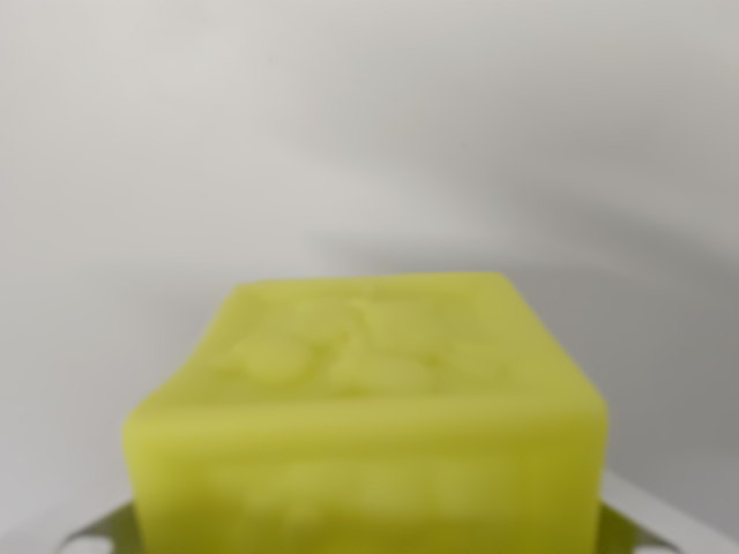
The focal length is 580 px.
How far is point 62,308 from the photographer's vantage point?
0.17 m

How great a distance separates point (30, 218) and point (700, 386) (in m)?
0.20

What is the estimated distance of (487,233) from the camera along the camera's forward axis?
0.16 metres

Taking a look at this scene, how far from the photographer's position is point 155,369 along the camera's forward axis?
17.3cm

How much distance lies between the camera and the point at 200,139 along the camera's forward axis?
0.15 m

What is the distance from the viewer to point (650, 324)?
169mm

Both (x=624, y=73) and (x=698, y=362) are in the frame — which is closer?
(x=624, y=73)

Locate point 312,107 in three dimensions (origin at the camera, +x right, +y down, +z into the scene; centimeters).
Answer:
(-1.7, -4.4, 15.2)

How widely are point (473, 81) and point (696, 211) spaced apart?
0.232 feet

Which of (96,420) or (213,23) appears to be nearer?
(213,23)

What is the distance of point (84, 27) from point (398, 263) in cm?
10.0

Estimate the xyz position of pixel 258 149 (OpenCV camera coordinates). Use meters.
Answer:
(-0.032, -0.034, 0.155)

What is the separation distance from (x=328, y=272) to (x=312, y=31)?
6.3 centimetres

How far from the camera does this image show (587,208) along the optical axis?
0.524 ft

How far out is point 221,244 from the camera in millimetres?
162

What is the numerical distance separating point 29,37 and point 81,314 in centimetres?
7.4

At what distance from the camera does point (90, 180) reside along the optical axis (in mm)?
158

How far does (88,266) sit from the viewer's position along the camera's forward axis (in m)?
0.16

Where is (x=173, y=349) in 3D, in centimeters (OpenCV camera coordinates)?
(-6.0, 2.0, 17.1)

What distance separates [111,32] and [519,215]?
4.52 inches

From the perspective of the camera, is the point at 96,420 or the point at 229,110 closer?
the point at 229,110
